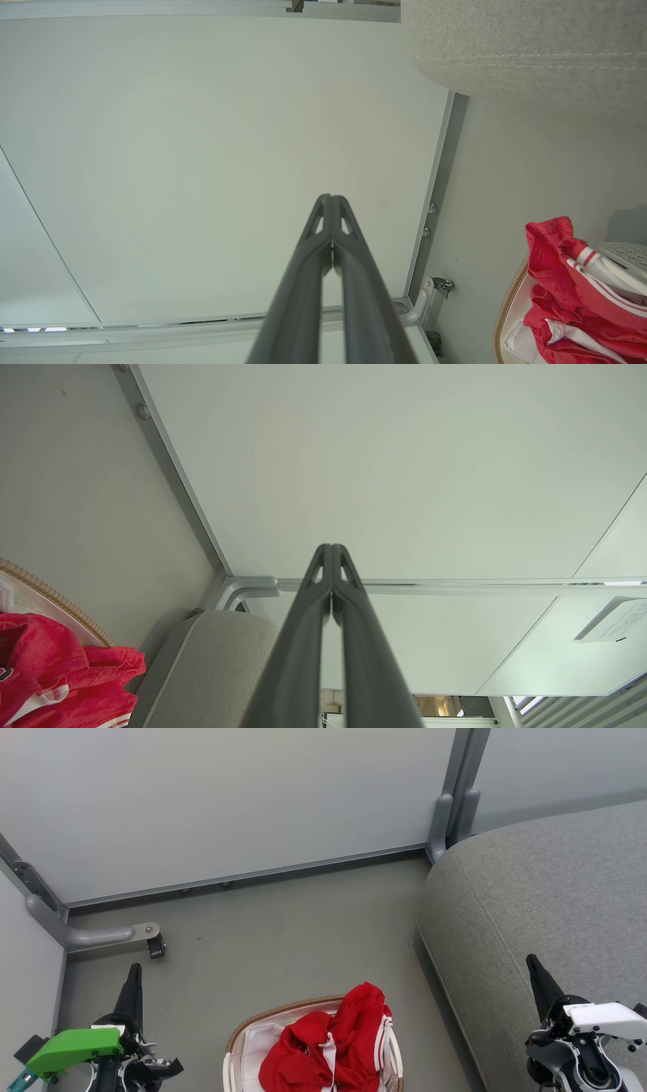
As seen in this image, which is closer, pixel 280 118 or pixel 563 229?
pixel 563 229

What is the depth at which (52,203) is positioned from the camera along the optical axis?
0.705 metres

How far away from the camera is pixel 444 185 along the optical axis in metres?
0.889

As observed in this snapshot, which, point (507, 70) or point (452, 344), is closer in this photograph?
point (507, 70)

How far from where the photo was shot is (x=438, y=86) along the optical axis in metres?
0.675

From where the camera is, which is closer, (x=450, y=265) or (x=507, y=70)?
(x=507, y=70)

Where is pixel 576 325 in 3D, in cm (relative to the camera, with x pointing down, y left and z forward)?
(16.7, -33.6, 31.0)

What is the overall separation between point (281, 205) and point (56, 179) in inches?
25.23

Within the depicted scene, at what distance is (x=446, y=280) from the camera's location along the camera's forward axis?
2.869 feet

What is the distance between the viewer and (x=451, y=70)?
0.279m

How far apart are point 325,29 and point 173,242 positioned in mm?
776

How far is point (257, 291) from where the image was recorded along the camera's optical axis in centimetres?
98.0

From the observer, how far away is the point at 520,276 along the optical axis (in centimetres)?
40.3

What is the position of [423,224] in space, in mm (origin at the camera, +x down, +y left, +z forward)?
(89, -359, 906)

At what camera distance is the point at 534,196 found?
0.540m

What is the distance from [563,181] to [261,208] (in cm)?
74.7

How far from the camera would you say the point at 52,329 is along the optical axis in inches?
37.39

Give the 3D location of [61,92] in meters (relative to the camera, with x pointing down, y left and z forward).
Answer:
(-0.261, 0.642, 0.576)

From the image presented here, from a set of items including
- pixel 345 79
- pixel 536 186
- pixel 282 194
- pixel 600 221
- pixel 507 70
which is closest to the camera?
pixel 507 70

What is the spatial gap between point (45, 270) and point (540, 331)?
4.569 ft

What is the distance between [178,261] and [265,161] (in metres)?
0.491

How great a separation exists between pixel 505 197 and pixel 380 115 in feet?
1.274

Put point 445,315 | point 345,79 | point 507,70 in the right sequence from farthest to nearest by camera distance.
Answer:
point 445,315 → point 345,79 → point 507,70
